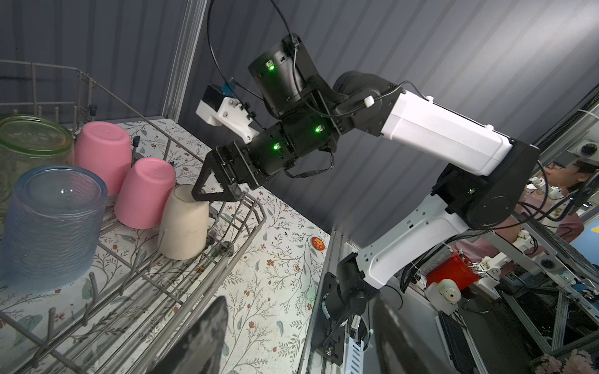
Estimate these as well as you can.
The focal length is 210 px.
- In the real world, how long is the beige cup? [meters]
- 0.121 m
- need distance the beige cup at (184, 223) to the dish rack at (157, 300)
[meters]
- 0.129 m
